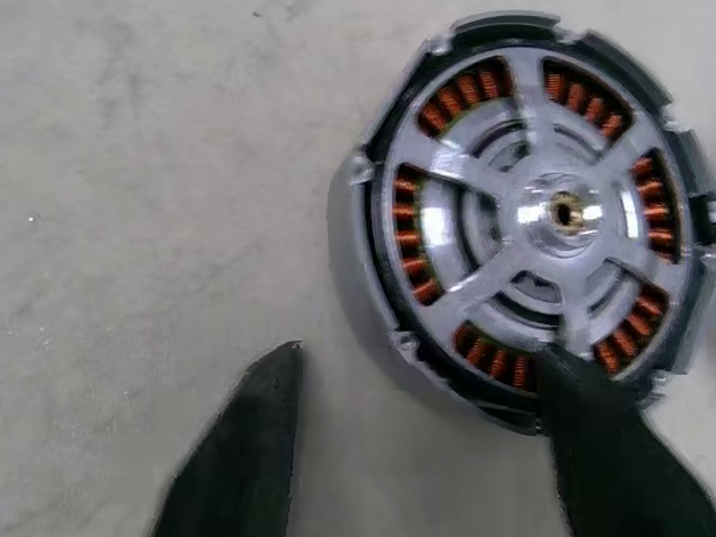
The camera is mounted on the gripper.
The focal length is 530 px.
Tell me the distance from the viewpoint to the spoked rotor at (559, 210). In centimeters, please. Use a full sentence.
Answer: The distance between the lens and the spoked rotor at (559, 210) is 9.9 centimeters.
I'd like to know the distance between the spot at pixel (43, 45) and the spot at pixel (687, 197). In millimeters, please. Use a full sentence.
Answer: The segment joining the spot at pixel (43, 45) and the spot at pixel (687, 197) has a length of 134 millimeters.
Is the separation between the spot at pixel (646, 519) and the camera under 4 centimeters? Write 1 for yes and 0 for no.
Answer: 0
